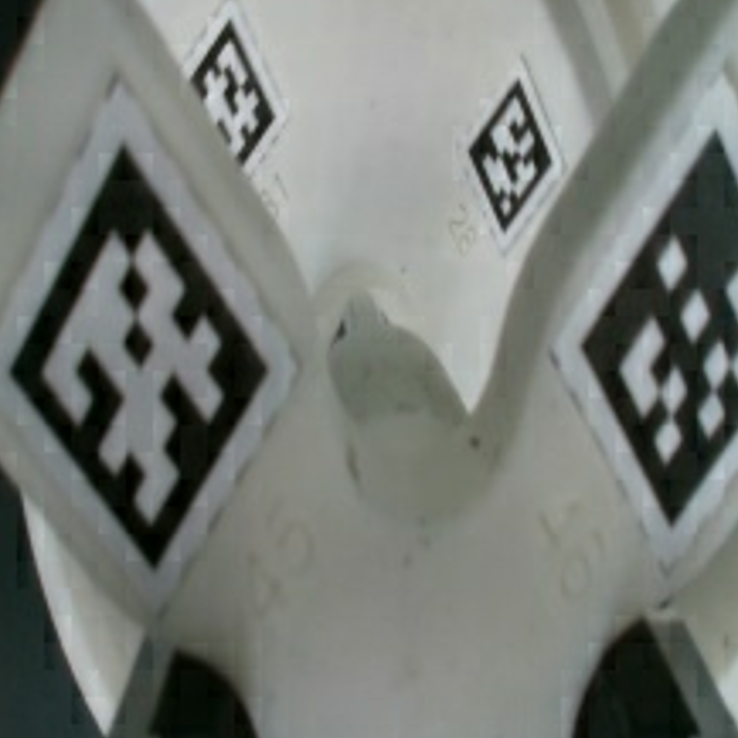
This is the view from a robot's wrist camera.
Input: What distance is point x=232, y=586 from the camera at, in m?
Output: 0.065
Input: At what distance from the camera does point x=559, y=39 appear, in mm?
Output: 168
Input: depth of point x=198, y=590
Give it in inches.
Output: 2.6
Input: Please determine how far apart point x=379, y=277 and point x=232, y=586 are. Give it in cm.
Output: 11.5
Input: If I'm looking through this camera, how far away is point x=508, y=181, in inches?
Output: 6.8
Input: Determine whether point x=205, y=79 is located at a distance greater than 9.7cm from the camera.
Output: Yes
